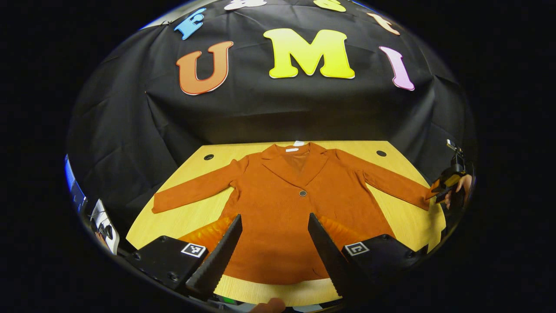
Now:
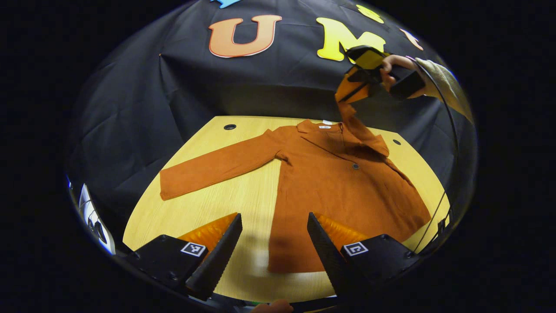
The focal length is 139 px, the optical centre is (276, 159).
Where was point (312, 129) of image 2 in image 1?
[276, 155]
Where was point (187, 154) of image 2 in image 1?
[174, 181]
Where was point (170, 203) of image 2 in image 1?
[157, 216]
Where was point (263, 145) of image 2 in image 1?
[226, 174]
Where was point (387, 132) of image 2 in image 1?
[374, 142]
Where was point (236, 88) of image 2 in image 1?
[210, 122]
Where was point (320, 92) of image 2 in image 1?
[282, 115]
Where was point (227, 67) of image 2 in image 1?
[197, 103]
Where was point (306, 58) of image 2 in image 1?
[260, 82]
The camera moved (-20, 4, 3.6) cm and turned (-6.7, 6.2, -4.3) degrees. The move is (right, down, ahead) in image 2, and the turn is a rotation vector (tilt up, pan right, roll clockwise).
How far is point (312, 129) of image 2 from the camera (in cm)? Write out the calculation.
Same point in image 1: (276, 155)
Lens distortion: too large to triangulate
Depth by eye ≈ 52.7 cm
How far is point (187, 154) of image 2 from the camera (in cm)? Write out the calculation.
Same point in image 1: (174, 181)
Lens distortion: too large to triangulate
Depth by eye ≈ 39.7 cm
